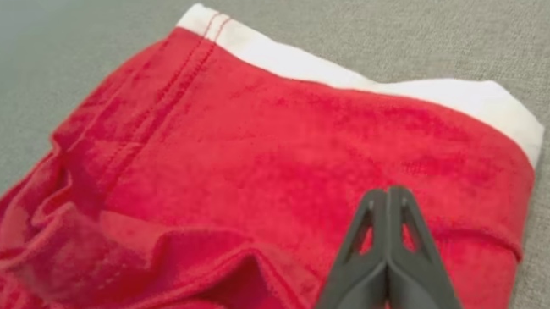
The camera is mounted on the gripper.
The spot at [546, 49] lies at roughly 7.3 in from the camera.
From where the picture was taken, the red garment at pixel [213, 185] is about 6.1 in away.
The segment joining the spot at [298, 93] and the spot at [392, 23] has a length of 4.8 in.
